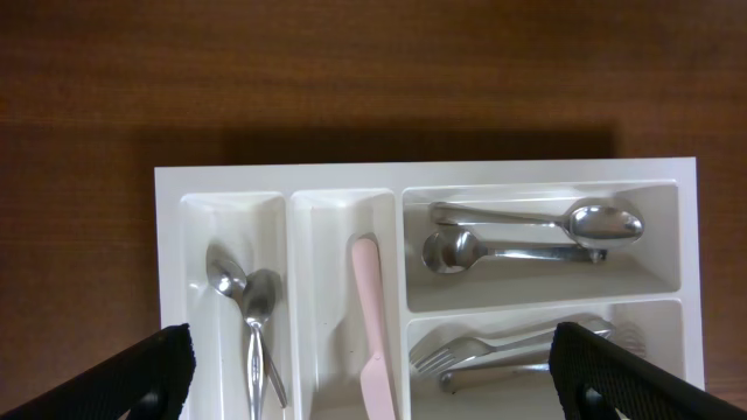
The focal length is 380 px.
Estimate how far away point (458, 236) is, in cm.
33.1
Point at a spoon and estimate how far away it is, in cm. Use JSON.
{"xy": [455, 249], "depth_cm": 32.8}
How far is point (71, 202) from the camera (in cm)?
31.1
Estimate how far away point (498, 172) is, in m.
0.30
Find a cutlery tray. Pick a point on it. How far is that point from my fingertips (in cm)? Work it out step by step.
Where the fingertips would meet: pixel (370, 344), depth ≈ 9.5 cm
Cutlery tray: pixel (284, 215), depth ≈ 29.0 cm
Forward = object depth - fingertip depth = 29.0 - 9.5 = 19.5 cm
Right of the fingertips ≈ -6.8 cm
Down from the fingertips ≈ -3.0 cm
Total distance = √(forward² + right² + down²) = √(19.5² + (-6.8)² + (-3.0)²) = 20.9 cm
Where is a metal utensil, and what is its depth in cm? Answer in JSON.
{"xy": [602, 226], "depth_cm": 34.5}
